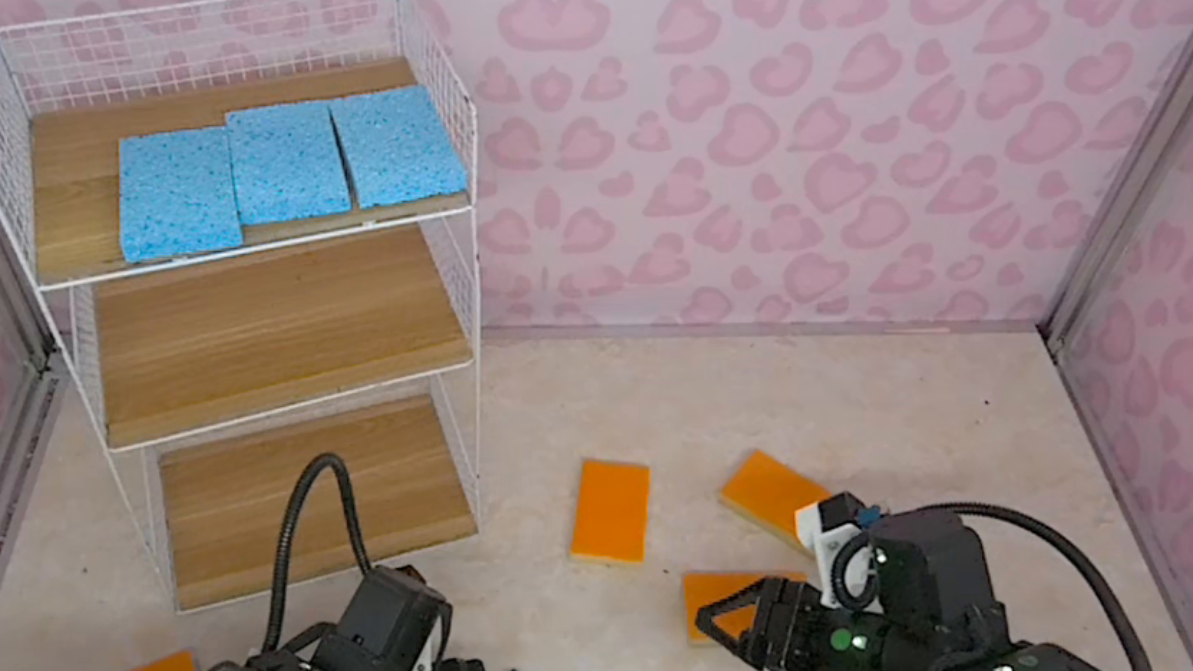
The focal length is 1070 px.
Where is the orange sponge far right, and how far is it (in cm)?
(763, 486), 108.6 cm
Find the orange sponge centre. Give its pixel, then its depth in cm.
(734, 621), 81.5 cm
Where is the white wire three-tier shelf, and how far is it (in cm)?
(254, 212), 71.8 cm
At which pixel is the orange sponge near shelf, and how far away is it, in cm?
(611, 501), 107.3 cm
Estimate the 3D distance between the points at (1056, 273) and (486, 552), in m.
0.725
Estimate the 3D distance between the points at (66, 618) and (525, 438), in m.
0.486
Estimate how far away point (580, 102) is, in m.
1.048
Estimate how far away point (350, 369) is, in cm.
85.8
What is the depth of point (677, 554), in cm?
104.4
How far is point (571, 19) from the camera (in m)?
0.985
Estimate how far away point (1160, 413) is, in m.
1.106
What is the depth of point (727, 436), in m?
1.141
